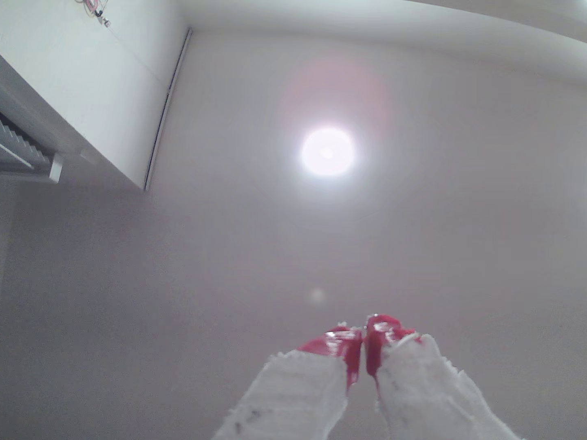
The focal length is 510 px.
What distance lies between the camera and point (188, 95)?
0.887 metres

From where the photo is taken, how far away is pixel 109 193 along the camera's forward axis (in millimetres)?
855

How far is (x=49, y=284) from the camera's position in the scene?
827mm

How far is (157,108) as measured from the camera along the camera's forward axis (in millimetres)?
805

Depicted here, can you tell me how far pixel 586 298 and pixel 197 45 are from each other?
87.6cm

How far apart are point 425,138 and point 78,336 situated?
70.8cm

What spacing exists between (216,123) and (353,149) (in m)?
0.245

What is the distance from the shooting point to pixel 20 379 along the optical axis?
0.790 m

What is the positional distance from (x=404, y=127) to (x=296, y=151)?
193 millimetres

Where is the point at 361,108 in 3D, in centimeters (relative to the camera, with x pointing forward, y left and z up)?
(85.9, -11.7, 19.7)

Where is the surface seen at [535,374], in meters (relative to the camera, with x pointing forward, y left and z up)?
(0.736, -0.410, -0.265)

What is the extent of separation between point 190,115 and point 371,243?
1.294 ft

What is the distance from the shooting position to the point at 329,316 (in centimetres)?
78.5

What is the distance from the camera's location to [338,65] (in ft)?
2.890

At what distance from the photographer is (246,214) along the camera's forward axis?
2.723ft

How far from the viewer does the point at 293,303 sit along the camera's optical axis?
0.793 m

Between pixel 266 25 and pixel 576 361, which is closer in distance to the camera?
pixel 576 361

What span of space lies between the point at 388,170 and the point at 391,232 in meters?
0.108

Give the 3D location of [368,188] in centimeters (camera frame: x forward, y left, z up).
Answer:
(82.6, -12.3, 5.2)
